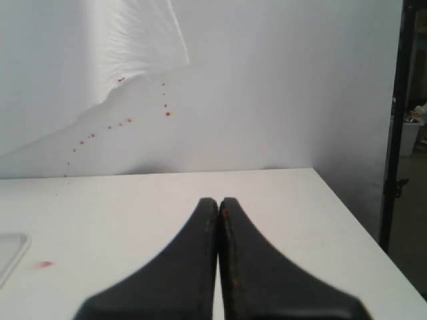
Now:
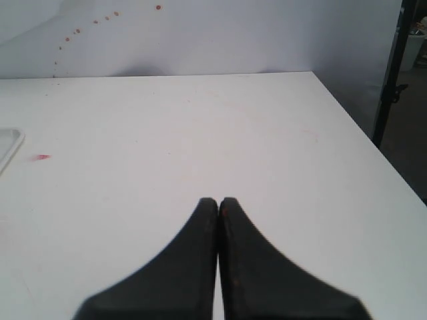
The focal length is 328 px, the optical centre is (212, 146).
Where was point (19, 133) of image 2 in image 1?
[26, 238]
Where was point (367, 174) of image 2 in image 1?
[378, 284]
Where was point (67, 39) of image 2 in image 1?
[82, 142]
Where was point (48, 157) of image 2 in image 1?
[51, 263]
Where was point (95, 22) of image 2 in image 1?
[109, 127]
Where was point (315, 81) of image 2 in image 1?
[316, 178]
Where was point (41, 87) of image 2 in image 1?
[52, 187]
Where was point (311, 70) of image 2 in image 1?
[312, 167]
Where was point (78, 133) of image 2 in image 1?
[84, 238]
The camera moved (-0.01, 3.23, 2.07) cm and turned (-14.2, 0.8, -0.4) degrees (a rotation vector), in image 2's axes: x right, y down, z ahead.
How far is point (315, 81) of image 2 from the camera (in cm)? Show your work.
Match in image 1: (316, 178)
Lens distortion: small
Without the rotation = (316, 178) rotated by (14.2, -0.8, 0.4) degrees = (312, 97)
Parallax in y = 97 - 81 = 16 px
Pixels from centre = 97 - 146 = -49 px
Depth = (focal length * move down - pixels from centre * move ahead) / parallax = (328 * 3.23 - (-49) * 2.07) / 16 = (1059.44 - (-101.43)) / 16 = 1160.87 / 16 = 72.6 cm
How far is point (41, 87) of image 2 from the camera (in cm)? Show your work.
Match in image 1: (52, 187)
Lens distortion: small
Without the rotation = (52, 187) rotated by (14.2, -0.8, 0.4) degrees = (46, 104)
Parallax in y = 104 - 87 = 17 px
Pixels from centre = 104 - 146 = -42 px
Depth = (focal length * move down - pixels from centre * move ahead) / parallax = (328 * 3.23 - (-42) * 2.07) / 17 = (1059.44 - (-86.94)) / 17 = 1146.38 / 17 = 67.4 cm
